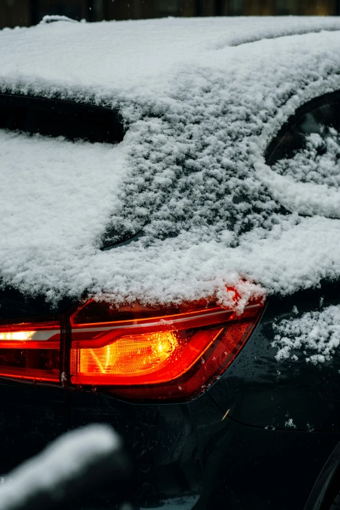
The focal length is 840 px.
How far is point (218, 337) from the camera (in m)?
1.650
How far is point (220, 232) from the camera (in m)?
1.741
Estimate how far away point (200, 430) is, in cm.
161.3
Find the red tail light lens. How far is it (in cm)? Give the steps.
Pixel: (156, 347)
Edge pixels: (71, 355), (246, 339)
Apparent size = √((246 - 71)² + (355 - 339)²) = 176 px
Real size ≈ 33.8 cm
Depth = focal length · real size / apparent size = 840 · 33.8 / 176 = 161.3 cm
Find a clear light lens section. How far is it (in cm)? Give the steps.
Pixel: (129, 355)
Edge pixels: (79, 365), (177, 343)
Apparent size = √((177 - 79)² + (365 - 343)²) = 100 px
Real size ≈ 19.3 cm
Depth = focal length · real size / apparent size = 840 · 19.3 / 100 = 162.1 cm
